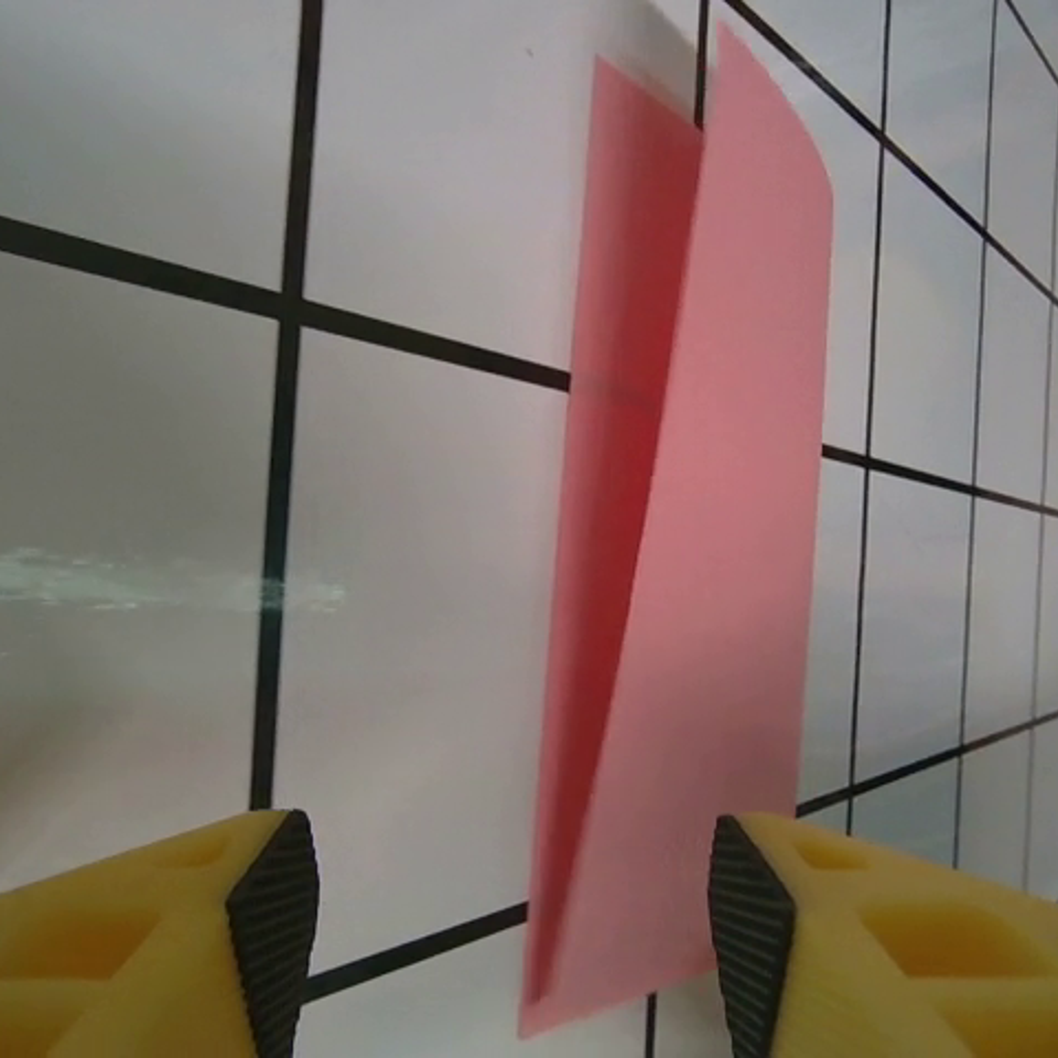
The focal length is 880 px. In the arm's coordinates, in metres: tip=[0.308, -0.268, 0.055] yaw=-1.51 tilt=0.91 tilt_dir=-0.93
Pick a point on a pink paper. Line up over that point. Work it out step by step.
Pink paper: at (677, 640)
Where the gripper would land: (279, 768)
Error right in the picture: about 0.098 m
Error up in the picture: about 0.010 m
Picture right, in the arm's axes = (cos(yaw), sin(yaw)) = (cos(-1.51), sin(-1.51)) = (0.061, -0.998)
Picture up, in the arm's axes = (-sin(yaw), cos(yaw)) = (0.998, 0.061)
Move = error right * picture right + error up * picture up = 0.098 * (0.061, -0.998) + 0.010 * (0.998, 0.061) = (0.016, -0.097) m
New position = tip + move = (0.308, -0.268) + (0.016, -0.097) = (0.324, -0.365) m
Distance to move = sqrt(0.016^2 + (-0.097)^2) = 0.098 m
Lined up before the move (within 0.02 m)? 0.098 >= 0.02, so no
